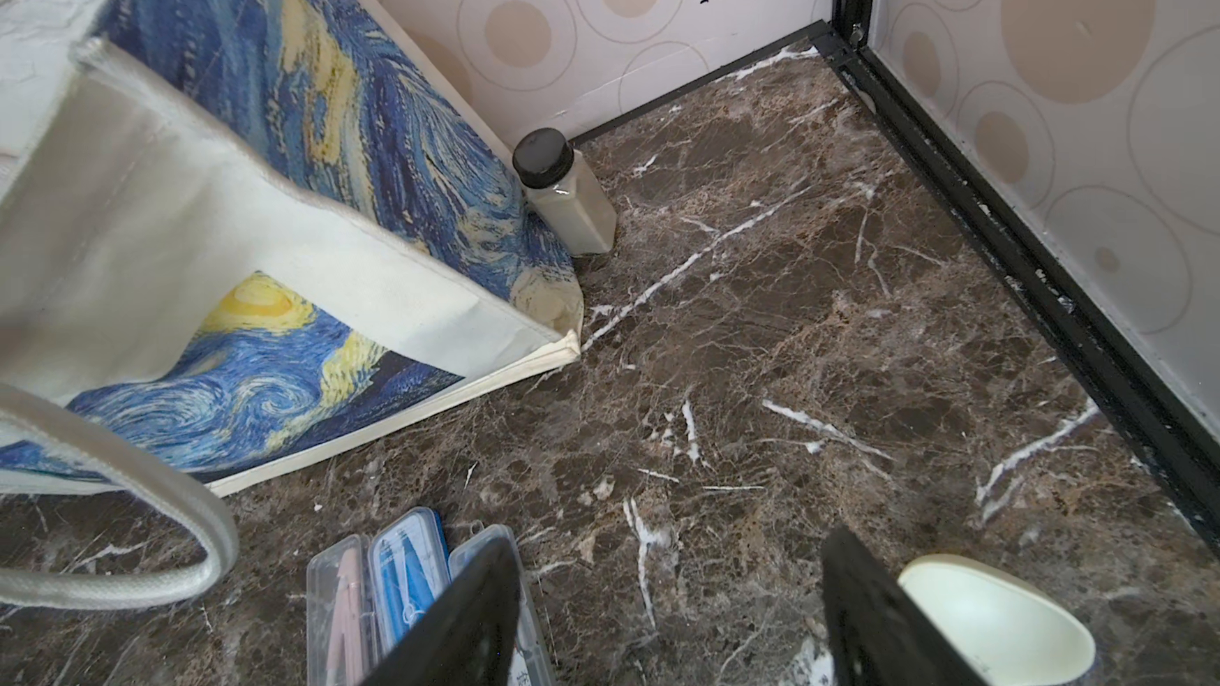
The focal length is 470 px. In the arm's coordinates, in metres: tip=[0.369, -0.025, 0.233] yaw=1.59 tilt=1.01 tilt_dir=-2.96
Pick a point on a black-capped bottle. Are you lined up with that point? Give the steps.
Black-capped bottle: pixel (567, 194)
Spot straight below the gripper: (762, 573)
Gap right in the image ≈ -0.112 m
Gap up in the image ≈ 0.222 m
Image right, in the arm's axes = (cos(yaw), sin(yaw)) = (cos(1.59), sin(1.59)) = (-0.019, 1.000)
Image up, in the arm's axes = (-sin(yaw), cos(yaw)) = (-1.000, -0.019)
Move = gap right * image right + gap up * image up = -0.112 * (-0.019, 1.000) + 0.222 * (-1.000, -0.019) = (-0.220, -0.116) m
Goal = tip + move = (0.369, -0.025) + (-0.220, -0.116) = (0.149, -0.141) m
Length of the move = sqrt((-0.220)^2 + (-0.116)^2) = 0.249 m
Lined up (within 0.02 m)? 0.249 >= 0.02, so no
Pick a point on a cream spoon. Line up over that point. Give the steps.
Cream spoon: pixel (992, 623)
Spot straight below the gripper: (762, 573)
Gap right in the image ≈ 0.109 m
Gap up in the image ≈ -0.019 m
Image right, in the arm's axes = (cos(yaw), sin(yaw)) = (cos(1.59), sin(1.59)) = (-0.019, 1.000)
Image up, in the arm's axes = (-sin(yaw), cos(yaw)) = (-1.000, -0.019)
Move = gap right * image right + gap up * image up = 0.109 * (-0.019, 1.000) + (-0.019) * (-1.000, -0.019) = (0.017, 0.109) m
Goal = tip + move = (0.369, -0.025) + (0.017, 0.109) = (0.386, 0.084) m
Length of the move = sqrt(0.017^2 + 0.109^2) = 0.110 m
Lined up before moving (within 0.02 m)? 0.110 >= 0.02, so no
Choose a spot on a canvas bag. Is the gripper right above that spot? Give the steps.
Canvas bag: pixel (144, 222)
Spot straight below the gripper: (762, 573)
Gap right in the image ≈ -0.168 m
Gap up in the image ≈ 0.088 m
Image right, in the arm's axes = (cos(yaw), sin(yaw)) = (cos(1.59), sin(1.59)) = (-0.019, 1.000)
Image up, in the arm's axes = (-sin(yaw), cos(yaw)) = (-1.000, -0.019)
Move = gap right * image right + gap up * image up = -0.168 * (-0.019, 1.000) + 0.088 * (-1.000, -0.019) = (-0.085, -0.170) m
Goal = tip + move = (0.369, -0.025) + (-0.085, -0.170) = (0.284, -0.195) m
Length of the move = sqrt((-0.085)^2 + (-0.170)^2) = 0.190 m
Lined up (within 0.02 m)? 0.190 >= 0.02, so no
